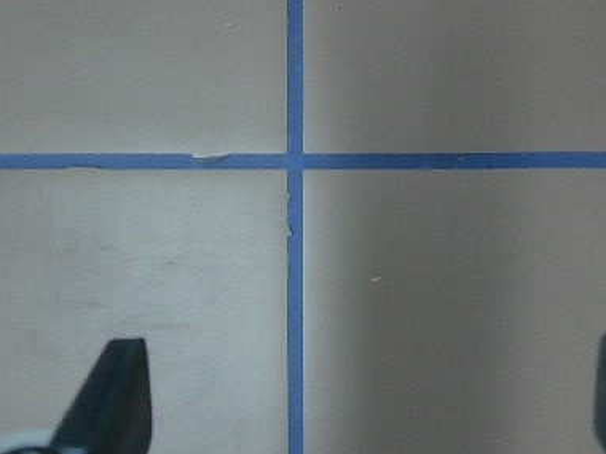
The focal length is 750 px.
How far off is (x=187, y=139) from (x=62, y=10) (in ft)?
0.359

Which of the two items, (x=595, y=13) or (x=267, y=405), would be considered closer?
(x=595, y=13)

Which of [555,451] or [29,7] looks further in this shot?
[555,451]

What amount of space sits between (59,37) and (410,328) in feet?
0.931

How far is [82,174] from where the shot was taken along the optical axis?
0.470 meters

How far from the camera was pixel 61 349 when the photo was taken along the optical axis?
0.492 m

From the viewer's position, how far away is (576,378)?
1.553 ft

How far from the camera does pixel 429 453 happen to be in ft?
1.604

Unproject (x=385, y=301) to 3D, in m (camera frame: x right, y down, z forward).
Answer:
(0.052, 0.047, 0.473)

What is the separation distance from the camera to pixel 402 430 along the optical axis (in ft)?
1.599

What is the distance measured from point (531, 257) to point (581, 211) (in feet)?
0.135

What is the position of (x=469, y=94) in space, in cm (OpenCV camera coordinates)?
(10.1, -8.0, 44.6)

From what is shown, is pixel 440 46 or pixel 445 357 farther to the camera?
pixel 445 357

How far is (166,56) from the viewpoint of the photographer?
0.453m

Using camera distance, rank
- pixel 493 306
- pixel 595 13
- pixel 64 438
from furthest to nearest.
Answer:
pixel 493 306, pixel 595 13, pixel 64 438

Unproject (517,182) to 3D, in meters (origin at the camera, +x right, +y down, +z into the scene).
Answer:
(0.131, -0.027, 0.453)

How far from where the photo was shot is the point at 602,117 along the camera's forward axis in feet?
1.453

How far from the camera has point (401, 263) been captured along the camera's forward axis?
0.467 metres

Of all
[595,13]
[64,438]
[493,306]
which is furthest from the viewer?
[493,306]

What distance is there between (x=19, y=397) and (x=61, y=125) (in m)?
0.182

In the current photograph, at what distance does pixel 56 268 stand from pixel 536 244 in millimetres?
303

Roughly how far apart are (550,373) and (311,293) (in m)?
0.159

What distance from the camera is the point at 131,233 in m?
0.475
